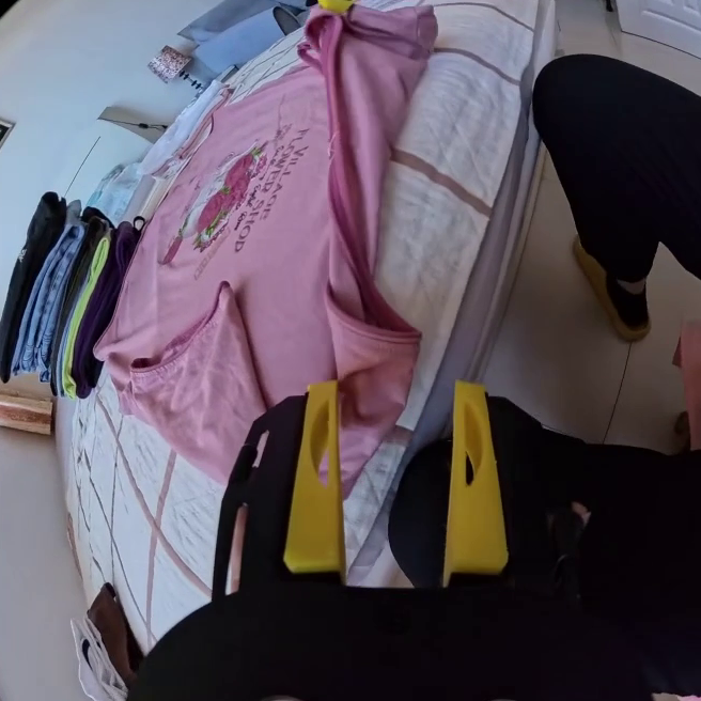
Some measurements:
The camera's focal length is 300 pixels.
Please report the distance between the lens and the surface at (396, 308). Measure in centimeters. Estimated at 19.3cm.
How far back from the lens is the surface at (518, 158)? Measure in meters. Depth: 0.228m.
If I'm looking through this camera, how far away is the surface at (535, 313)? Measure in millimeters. Around 642mm.
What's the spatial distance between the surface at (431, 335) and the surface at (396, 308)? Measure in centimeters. ~3.2cm
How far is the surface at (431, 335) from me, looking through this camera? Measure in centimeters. The camera is 20.2cm from the surface at (431, 335).
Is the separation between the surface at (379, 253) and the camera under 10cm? no
